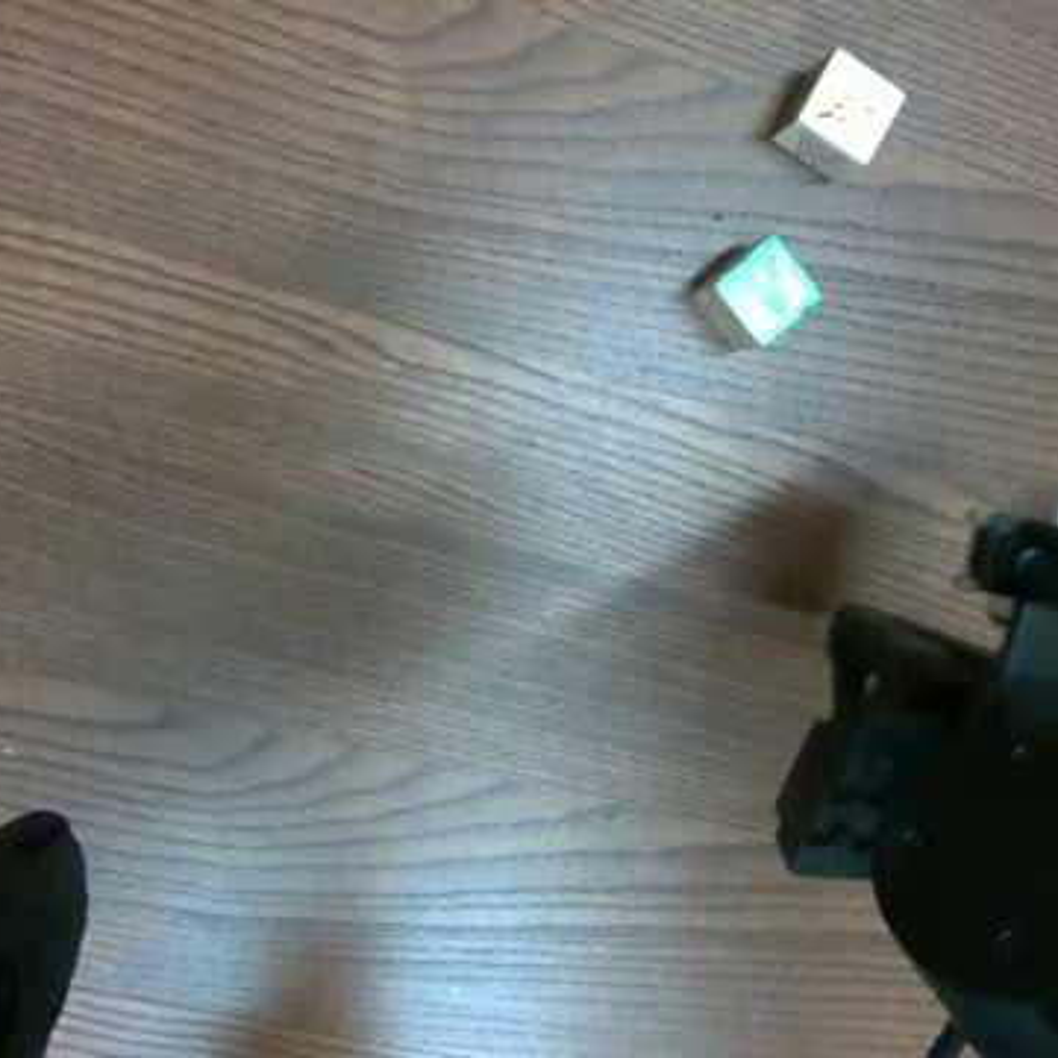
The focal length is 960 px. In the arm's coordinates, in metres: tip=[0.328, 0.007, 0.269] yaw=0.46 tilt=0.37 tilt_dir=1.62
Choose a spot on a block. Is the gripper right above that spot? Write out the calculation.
Block: at (847, 104)
Where the gripper would land: (453, 534)
Offset right in the image ≈ 0.138 m
Offset up in the image ≈ 0.156 m
Image right, in the arm's axes = (cos(yaw), sin(yaw)) = (cos(0.46), sin(0.46)) = (0.896, 0.444)
Image up, in the arm's axes = (-sin(yaw), cos(yaw)) = (-0.444, 0.896)
Move = offset right × image right + offset up × image up = 0.138 × (0.896, 0.444) + 0.156 × (-0.444, 0.896) = (0.054, 0.201) m
Target = tip + move = (0.328, 0.007) + (0.054, 0.201) = (0.382, 0.208) m
Distance to move = √(0.054² + 0.201²) = 0.208 m
Lined up (within 0.02 m)? 0.208 ≥ 0.02, so no
